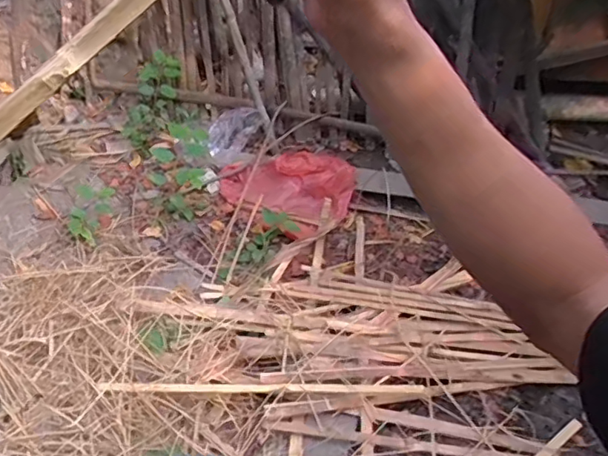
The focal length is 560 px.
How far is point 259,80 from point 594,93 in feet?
3.28

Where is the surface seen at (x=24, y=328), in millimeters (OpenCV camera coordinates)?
(-575, 207, 1102)

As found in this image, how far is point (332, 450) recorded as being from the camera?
100.4cm

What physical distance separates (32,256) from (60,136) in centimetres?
54.5

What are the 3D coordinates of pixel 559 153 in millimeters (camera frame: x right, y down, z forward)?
(757, -222, 1784)

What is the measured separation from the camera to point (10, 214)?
1.43 meters

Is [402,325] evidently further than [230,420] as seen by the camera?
Yes

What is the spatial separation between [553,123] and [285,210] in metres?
0.93

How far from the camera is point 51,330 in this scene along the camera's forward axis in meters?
1.10

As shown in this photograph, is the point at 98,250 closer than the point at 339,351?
No

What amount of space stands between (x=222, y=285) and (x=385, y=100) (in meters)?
0.98

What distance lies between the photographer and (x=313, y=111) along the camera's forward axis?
1.81 metres

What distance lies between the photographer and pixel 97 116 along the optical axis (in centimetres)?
184.4

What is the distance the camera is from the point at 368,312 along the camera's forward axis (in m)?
1.26

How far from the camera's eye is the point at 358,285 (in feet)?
4.29

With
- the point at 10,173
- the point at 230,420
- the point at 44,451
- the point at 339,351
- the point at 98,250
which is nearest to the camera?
the point at 44,451

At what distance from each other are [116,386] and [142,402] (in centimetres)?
6.2

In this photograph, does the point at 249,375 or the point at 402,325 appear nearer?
the point at 249,375

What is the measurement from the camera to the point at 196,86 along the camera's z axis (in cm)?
185.4

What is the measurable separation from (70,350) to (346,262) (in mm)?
692

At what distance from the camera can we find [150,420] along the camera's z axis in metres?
1.00

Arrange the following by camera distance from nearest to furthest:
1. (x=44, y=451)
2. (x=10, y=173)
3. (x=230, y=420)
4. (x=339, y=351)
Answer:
(x=44, y=451) → (x=230, y=420) → (x=339, y=351) → (x=10, y=173)

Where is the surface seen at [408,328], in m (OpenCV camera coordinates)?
(0.216, 0.210, 1.215)
